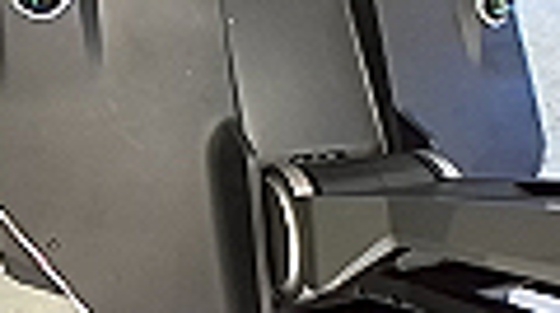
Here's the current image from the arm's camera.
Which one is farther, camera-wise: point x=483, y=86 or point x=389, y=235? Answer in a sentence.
Point x=483, y=86 is the farther one.
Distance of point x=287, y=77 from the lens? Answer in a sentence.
The camera is 0.50 metres from point x=287, y=77.
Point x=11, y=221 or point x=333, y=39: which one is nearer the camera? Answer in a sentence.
That would be point x=11, y=221.
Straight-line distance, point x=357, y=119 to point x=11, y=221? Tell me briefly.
0.38 metres
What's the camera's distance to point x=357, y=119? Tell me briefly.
Roughly 0.52 metres.
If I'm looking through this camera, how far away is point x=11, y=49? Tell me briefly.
Roughly 0.37 metres.
